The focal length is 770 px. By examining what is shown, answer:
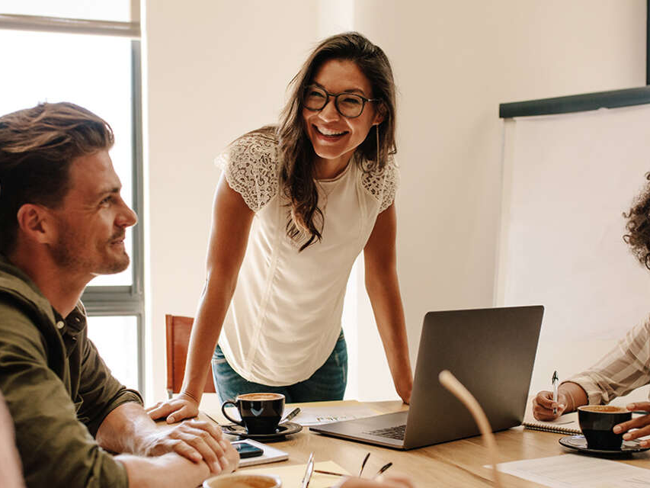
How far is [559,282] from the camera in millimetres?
3129

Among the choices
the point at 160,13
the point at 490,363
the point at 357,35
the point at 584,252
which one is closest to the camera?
the point at 490,363

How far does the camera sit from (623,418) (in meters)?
1.38

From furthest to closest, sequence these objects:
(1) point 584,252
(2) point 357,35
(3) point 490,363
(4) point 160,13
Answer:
1. (4) point 160,13
2. (1) point 584,252
3. (2) point 357,35
4. (3) point 490,363

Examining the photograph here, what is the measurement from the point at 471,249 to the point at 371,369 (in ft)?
2.27

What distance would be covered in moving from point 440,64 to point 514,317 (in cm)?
201

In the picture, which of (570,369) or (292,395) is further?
(570,369)

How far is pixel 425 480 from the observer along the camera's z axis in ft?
3.92

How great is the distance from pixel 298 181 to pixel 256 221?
23 centimetres

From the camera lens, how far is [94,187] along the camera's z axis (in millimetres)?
1222

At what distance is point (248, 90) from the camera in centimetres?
385

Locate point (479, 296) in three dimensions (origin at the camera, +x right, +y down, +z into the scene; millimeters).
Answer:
(681, 230, 3417)

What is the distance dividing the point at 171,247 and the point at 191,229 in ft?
0.43

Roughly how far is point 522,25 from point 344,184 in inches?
71.6

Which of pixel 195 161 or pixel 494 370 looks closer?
pixel 494 370

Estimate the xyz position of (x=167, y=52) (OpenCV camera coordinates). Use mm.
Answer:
(-762, -926, 3718)

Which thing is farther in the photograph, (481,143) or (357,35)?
(481,143)

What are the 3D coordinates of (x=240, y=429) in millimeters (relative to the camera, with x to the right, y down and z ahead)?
(-170, 372, 1547)

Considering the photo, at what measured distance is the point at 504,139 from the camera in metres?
3.33

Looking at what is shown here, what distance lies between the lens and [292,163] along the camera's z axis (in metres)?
1.91

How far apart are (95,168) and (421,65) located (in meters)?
2.33

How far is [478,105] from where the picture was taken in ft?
11.2

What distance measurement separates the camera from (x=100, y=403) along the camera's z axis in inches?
57.6
